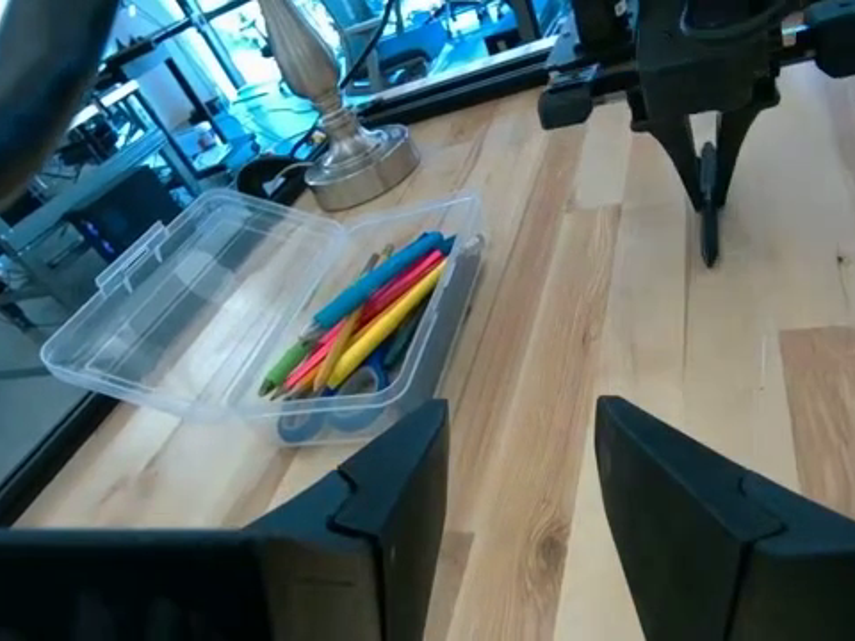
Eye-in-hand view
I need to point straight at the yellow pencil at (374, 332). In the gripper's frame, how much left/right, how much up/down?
7.4 centimetres left, then 7.4 centimetres down
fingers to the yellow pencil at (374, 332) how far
27.1 centimetres
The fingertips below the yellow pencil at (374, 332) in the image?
yes
